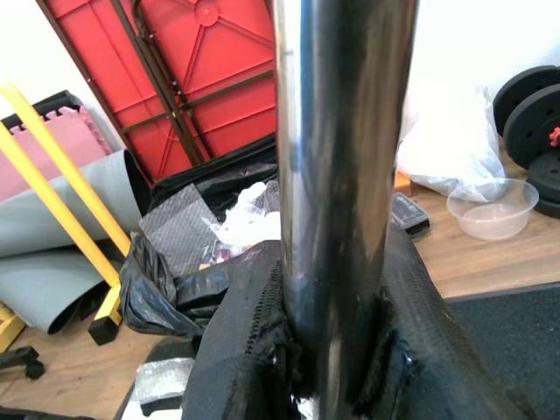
Operator: distance camera the point at (40, 13)
Use centimetres.
Robot: 107.9 cm
Operator: Compare the depth of the point at (454, 153) and the point at (535, 305); which is closer to the camera?
Robot: the point at (535, 305)
Operator: How far is the point at (439, 112) away from the point at (87, 206) in centimetres?
Robot: 100.6 cm
Operator: Is it more than 230 cm from the camera to the point at (439, 112)? Yes or no?
Robot: no
Operator: Camera distance of the point at (150, 263) in centimetres?
Robot: 66.1 cm
